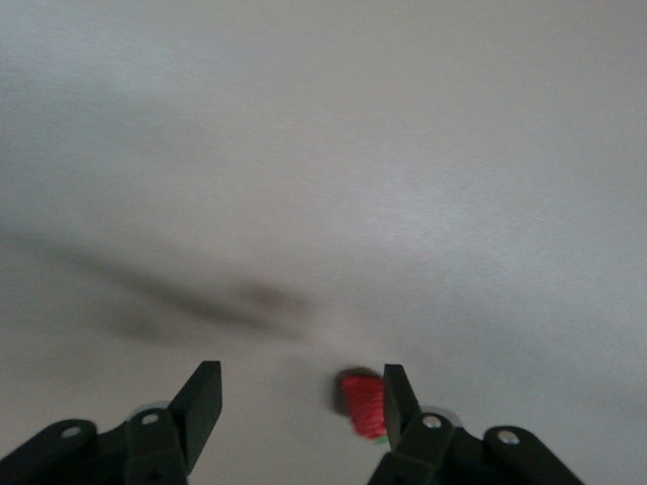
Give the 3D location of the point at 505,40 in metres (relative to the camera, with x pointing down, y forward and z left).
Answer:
(-0.105, 0.198, -0.091)

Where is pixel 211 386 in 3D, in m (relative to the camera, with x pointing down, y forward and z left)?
(0.052, 0.144, 0.042)

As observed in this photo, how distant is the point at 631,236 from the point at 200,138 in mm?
248

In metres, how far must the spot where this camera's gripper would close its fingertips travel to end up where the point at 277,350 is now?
0.044

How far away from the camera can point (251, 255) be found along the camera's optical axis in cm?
19.4

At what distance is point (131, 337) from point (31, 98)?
0.379ft

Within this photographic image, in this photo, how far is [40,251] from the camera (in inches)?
7.00

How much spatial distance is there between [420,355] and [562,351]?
92 millimetres

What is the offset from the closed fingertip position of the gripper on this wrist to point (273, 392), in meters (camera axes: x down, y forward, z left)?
(0.015, 0.044, 0.018)

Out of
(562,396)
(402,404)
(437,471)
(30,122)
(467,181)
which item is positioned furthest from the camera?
(562,396)

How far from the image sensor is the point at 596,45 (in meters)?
0.207

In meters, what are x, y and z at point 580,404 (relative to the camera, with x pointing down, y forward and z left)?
(0.099, 0.245, -0.160)

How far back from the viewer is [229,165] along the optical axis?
186mm

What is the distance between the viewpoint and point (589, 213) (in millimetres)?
223

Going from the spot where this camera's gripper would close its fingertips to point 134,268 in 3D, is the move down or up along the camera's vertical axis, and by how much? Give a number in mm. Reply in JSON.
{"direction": "up", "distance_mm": 52}

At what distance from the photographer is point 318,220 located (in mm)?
197

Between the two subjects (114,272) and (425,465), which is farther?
(114,272)

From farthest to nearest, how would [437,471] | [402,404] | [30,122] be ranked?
[30,122] > [402,404] > [437,471]

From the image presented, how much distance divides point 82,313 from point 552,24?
10.86 inches

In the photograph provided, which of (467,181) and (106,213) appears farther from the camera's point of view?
(467,181)

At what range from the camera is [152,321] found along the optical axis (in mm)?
191

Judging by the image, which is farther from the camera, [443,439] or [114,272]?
[114,272]

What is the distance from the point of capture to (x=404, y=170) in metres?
0.201

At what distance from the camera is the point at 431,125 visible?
0.653 ft

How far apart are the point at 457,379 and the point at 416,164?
0.411 feet

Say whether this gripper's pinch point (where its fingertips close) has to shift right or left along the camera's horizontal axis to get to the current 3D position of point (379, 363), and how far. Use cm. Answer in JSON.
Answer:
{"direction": "right", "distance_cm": 3.9}

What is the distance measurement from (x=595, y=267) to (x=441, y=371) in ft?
0.364
